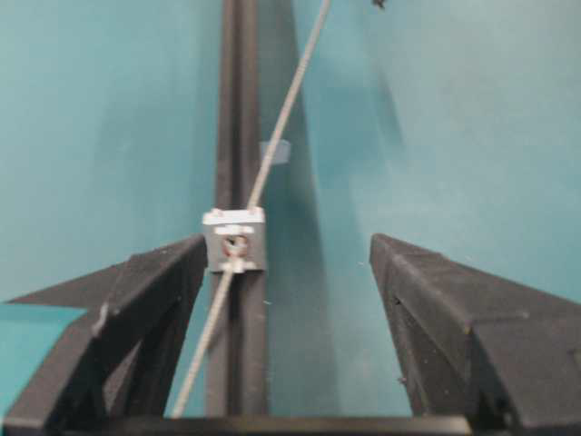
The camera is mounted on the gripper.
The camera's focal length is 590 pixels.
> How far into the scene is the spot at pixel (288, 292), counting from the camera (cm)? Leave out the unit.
25.1
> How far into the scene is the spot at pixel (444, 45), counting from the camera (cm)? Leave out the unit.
38.3
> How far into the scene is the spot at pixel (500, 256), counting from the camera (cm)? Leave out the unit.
26.9
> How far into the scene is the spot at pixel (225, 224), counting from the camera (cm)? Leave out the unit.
19.0
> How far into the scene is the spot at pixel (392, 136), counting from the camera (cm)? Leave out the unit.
32.1
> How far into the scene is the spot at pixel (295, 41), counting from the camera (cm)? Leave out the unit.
37.7
